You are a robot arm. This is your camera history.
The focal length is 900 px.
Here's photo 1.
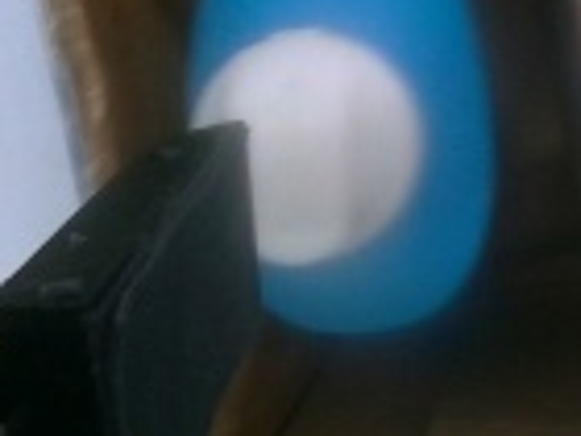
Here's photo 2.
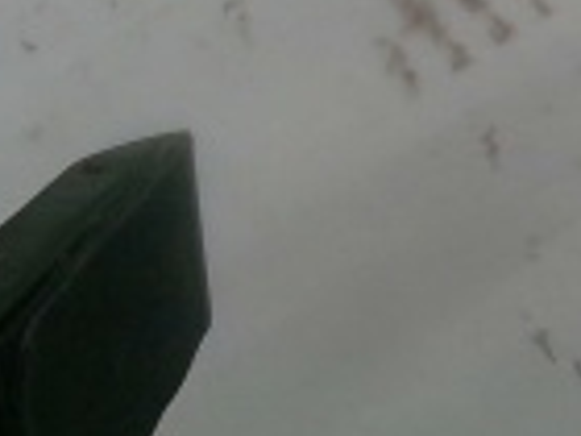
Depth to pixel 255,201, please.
20.0 centimeters from the camera.
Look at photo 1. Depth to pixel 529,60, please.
Maybe 30.2 centimeters.
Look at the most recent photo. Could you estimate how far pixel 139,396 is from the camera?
Depth: 9.1 centimeters.
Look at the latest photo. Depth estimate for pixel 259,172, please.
It's 20.0 centimeters away.
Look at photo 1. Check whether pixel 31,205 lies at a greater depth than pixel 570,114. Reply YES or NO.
YES.
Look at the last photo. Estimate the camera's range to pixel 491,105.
Estimated at 19.3 centimeters.
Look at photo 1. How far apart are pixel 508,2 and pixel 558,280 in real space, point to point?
Just about 9.8 centimeters.
